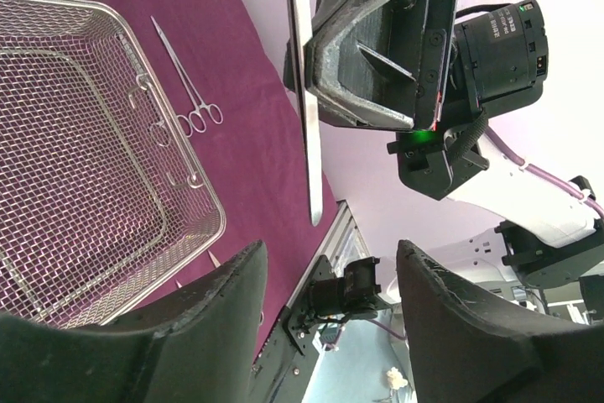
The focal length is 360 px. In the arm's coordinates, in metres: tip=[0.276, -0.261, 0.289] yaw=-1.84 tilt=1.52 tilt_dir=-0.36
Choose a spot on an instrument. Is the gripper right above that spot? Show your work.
Instrument: at (200, 105)
Spot straight below the gripper: (6, 331)
Offset right in the image ≈ 0.097 m
Offset up in the image ≈ 0.336 m
Image right, in the arm's axes = (cos(yaw), sin(yaw)) = (cos(-1.84), sin(-1.84)) = (-0.266, -0.964)
Image up, in the arm's axes = (-sin(yaw), cos(yaw)) = (0.964, -0.266)
Move = offset right · image right + offset up · image up = 0.097 · (-0.266, -0.964) + 0.336 · (0.964, -0.266) = (0.298, -0.183) m
Target = tip + move = (0.276, -0.261) + (0.298, -0.183) = (0.574, -0.444) m
Distance to move = √(0.298² + (-0.183)²) = 0.350 m
Lined up (within 0.02 m)? 0.350 ≥ 0.02, so no
